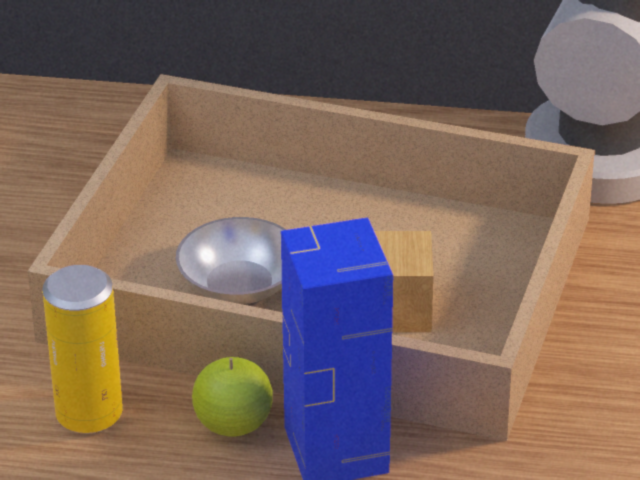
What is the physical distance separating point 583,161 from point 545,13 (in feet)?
1.420

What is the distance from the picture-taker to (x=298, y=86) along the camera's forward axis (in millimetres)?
2408

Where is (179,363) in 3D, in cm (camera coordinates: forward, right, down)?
(180.3, -11.4, 10.0)

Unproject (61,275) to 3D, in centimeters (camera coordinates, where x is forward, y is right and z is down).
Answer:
(169.5, -19.6, 2.7)

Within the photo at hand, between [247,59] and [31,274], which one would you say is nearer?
[31,274]

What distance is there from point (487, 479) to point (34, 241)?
483mm

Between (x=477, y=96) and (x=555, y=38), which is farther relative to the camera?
(x=477, y=96)

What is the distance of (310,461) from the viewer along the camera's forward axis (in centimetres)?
168.6

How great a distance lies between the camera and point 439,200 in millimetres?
1987

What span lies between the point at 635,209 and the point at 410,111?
9.80 inches

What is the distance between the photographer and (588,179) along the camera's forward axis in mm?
1919

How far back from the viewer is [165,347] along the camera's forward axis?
1797 millimetres

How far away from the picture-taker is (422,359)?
5.641ft

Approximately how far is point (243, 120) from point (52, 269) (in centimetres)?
28.9

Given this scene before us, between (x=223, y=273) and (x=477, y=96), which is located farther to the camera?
(x=477, y=96)

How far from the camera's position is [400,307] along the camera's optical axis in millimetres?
1827

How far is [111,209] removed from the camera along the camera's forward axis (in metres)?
1.925
